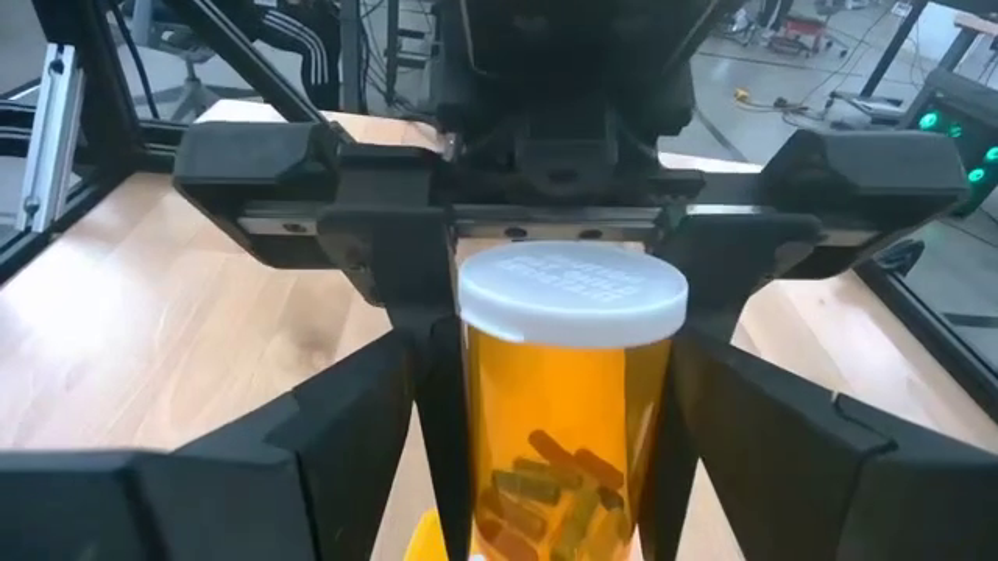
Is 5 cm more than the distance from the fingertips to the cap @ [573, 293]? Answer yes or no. yes
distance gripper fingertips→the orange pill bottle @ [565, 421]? around 21 mm
